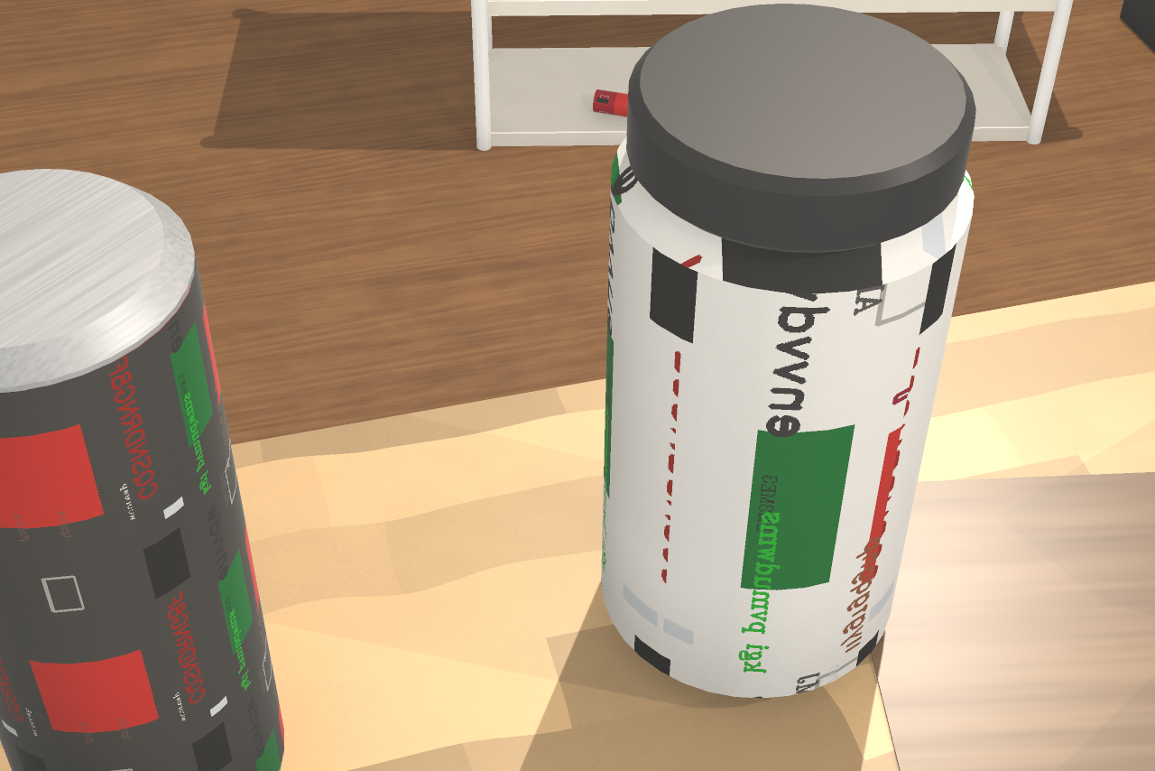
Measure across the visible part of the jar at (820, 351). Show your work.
True size ≈ 6.3 cm
Edges: (606, 346), (943, 354)
Size in pixels = sqrt((943 - 606)^2 + (354 - 346)^2) = 337 px
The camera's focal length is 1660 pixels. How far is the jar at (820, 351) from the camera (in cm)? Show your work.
Distance = focal length * true size / size in pixels = 1660 * 6.3 / 337 = 31.0 cm
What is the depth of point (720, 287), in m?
0.28
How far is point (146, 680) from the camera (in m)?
0.29
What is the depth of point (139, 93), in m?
1.96
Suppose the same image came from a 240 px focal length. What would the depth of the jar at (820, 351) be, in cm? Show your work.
Distance = focal length * true size / size in pixels = 240 * 6.3 / 337 = 4.5 cm
